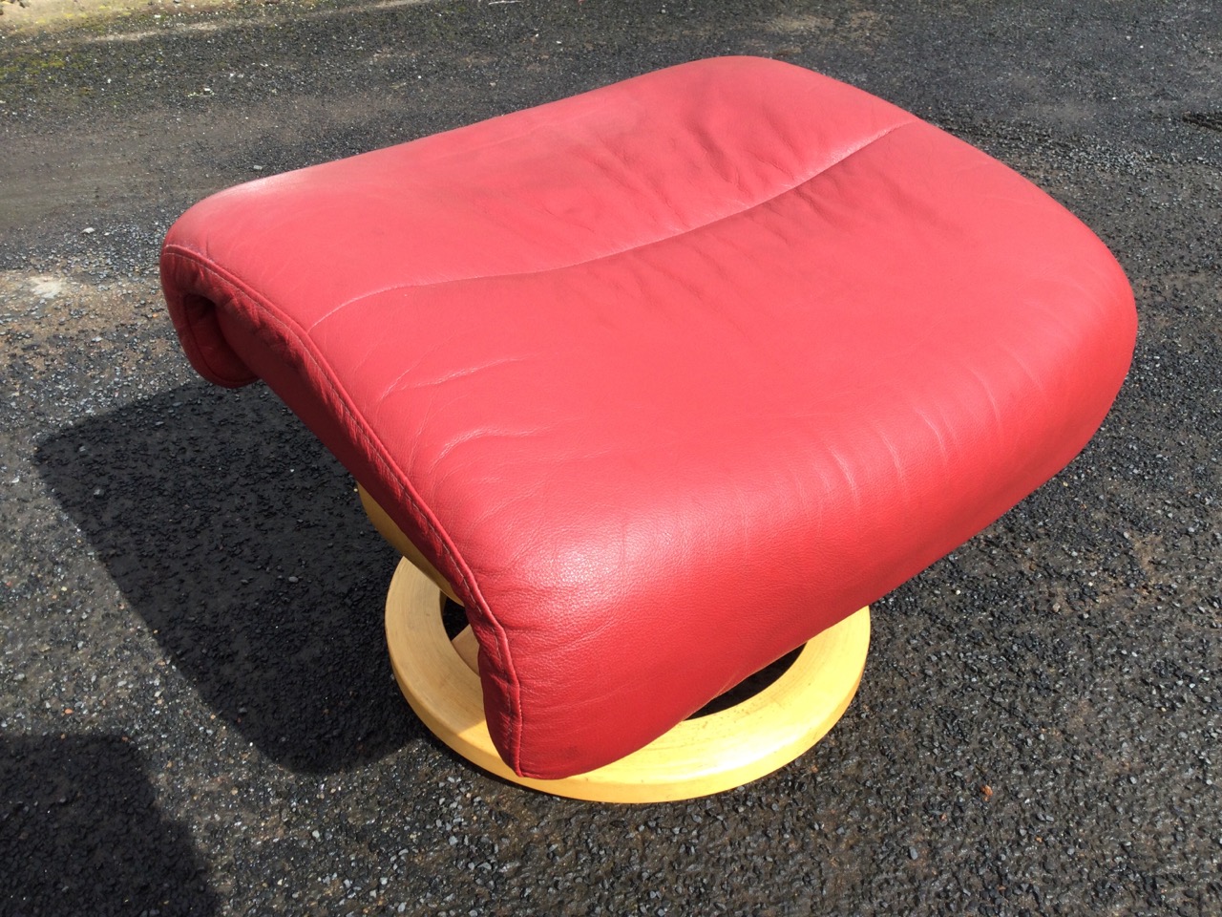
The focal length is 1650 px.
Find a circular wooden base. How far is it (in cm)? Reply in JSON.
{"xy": [658, 760], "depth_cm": 114.4}
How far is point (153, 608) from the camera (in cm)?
131.5
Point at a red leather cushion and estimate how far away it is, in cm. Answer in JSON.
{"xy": [668, 373], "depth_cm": 102.7}
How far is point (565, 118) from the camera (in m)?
1.274
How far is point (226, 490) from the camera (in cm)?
143.7
